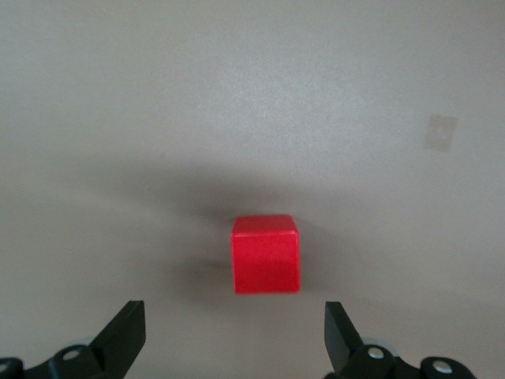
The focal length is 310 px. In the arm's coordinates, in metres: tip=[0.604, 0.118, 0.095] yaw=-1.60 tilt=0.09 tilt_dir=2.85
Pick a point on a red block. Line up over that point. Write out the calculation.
Red block: pixel (267, 254)
Where the gripper would land: (242, 265)
Offset right in the picture ≈ 0.019 m
Offset up in the picture ≈ 0.008 m
Picture right, in the arm's axes = (cos(yaw), sin(yaw)) = (cos(-1.60), sin(-1.60)) = (-0.029, -1.000)
Picture up, in the arm's axes = (-sin(yaw), cos(yaw)) = (1.000, -0.029)
Move = offset right · picture right + offset up · picture up = 0.019 · (-0.029, -1.000) + 0.008 · (1.000, -0.029) = (0.007, -0.019) m
Goal = tip + move = (0.604, 0.118) + (0.007, -0.019) = (0.611, 0.099) m
Length of the move = √(0.007² + (-0.019)²) = 0.02025 m
Lined up before moving (within 0.02 m)? 0.02025 ≥ 0.02, so no
